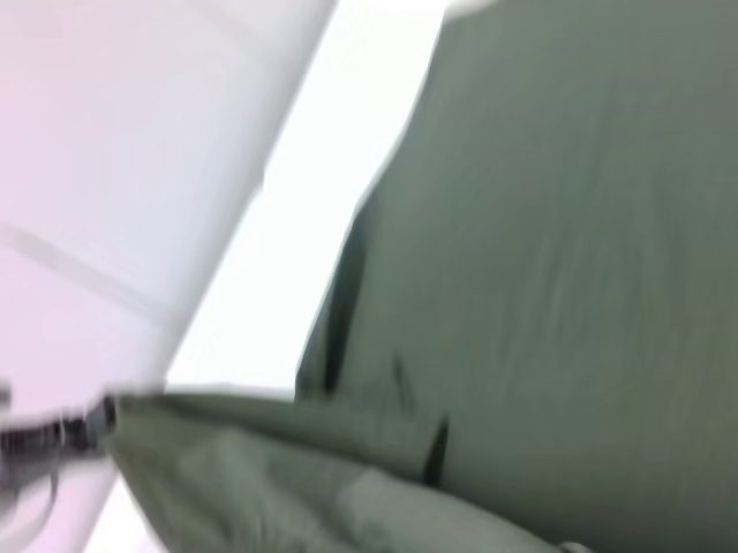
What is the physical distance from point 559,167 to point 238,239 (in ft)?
1.966

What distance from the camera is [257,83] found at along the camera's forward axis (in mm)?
1071

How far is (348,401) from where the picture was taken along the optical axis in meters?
0.559

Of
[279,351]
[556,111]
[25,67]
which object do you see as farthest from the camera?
[25,67]

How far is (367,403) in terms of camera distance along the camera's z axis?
0.538 meters

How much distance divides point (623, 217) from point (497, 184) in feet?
0.455

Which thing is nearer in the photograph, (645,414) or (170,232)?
(645,414)

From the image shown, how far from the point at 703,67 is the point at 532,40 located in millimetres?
204

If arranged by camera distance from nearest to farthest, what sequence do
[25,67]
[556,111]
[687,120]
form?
1. [687,120]
2. [556,111]
3. [25,67]

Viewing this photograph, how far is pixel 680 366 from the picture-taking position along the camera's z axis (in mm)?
346

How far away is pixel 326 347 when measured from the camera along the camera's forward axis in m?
0.631

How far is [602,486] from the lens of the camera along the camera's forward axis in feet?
1.144

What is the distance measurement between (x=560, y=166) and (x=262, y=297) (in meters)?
0.435

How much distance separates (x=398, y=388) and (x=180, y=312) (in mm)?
571

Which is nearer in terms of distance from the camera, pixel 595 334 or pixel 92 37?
pixel 595 334

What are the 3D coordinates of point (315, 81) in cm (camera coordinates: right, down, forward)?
(-9.1, -30.0, 106.2)

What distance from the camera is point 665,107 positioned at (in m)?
0.444

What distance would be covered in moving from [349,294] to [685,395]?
358 mm

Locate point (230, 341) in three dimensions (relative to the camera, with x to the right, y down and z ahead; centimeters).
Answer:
(-17.5, 7.6, 84.1)

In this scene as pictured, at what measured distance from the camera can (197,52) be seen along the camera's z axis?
1.016 m

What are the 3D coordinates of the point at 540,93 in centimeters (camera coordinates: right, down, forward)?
(13.2, -14.8, 56.3)

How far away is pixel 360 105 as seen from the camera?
867 mm

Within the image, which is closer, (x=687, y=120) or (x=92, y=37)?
(x=687, y=120)
